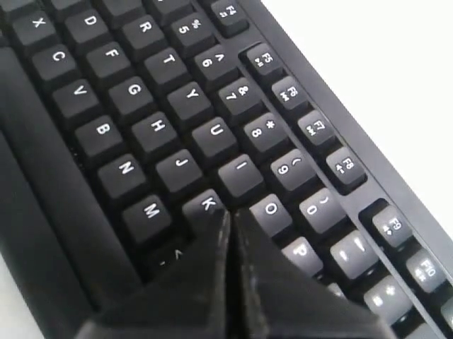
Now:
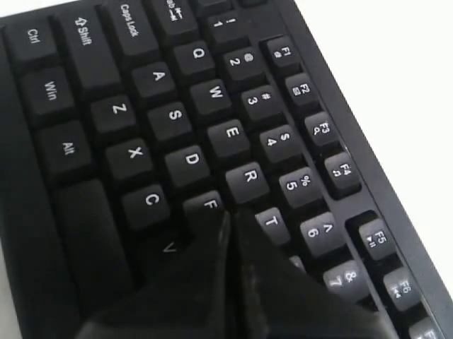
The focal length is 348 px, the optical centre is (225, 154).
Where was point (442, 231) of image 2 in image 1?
[342, 65]
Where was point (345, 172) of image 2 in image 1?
[231, 12]
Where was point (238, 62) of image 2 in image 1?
out of view
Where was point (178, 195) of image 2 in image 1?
[83, 51]
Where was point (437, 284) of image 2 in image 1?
[324, 88]
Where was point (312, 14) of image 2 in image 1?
out of view
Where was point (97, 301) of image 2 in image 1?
[22, 138]
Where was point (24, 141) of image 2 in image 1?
out of view
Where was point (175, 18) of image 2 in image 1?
out of view
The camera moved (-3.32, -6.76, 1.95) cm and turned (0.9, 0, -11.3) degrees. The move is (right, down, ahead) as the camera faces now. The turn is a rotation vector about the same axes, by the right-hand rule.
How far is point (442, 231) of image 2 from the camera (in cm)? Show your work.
Match in image 1: (342, 65)
Lens distortion: small
With the camera's turn undone = (342, 65) rotated by (-0.9, 0, 11.3) degrees = (356, 95)
Disparity in y = 95 - 231 = -136 px
Pixels from centre = 95 - 154 = -59 px
Depth = (focal length × move down - pixels from centre × move ahead) / disparity = (348 × (-6.76) - (-59) × 1.95) / (-136) = (-2352.48 - (-115.05)) / (-136) = -2237.43 / (-136) = 16.5 cm
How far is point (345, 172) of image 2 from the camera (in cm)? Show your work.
Match in image 1: (231, 12)
Lens distortion: small
With the camera's turn undone = (231, 12) rotated by (-0.9, 0, 11.3) degrees = (258, 22)
Disparity in y = 22 - 172 = -150 px
Pixels from centre = 22 - 154 = -132 px
Depth = (focal length × move down - pixels from centre × move ahead) / disparity = (348 × (-6.76) - (-132) × 1.95) / (-150) = (-2352.48 - (-257.4)) / (-150) = -2095.08 / (-150) = 14.0 cm
